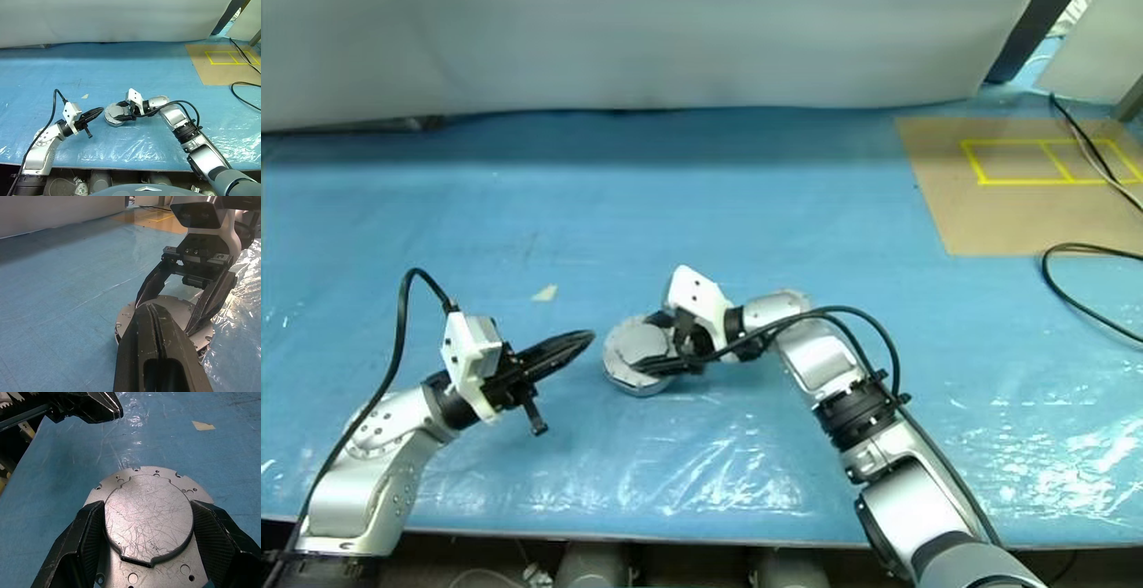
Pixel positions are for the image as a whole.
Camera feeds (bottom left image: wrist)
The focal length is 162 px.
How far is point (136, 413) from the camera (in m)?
0.26
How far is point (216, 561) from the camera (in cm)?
7.0
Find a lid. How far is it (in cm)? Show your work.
Position in the image: (148, 516)
Endpoints: (124, 482), (172, 557)
Apparent size = √((172 - 124)² + (557 - 482)²) = 89 px
Physical size ≈ 5.5 cm
Distance from the camera = focal length · physical size / apparent size = 162 · 5.5 / 89 = 10.0 cm
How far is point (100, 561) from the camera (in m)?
0.09
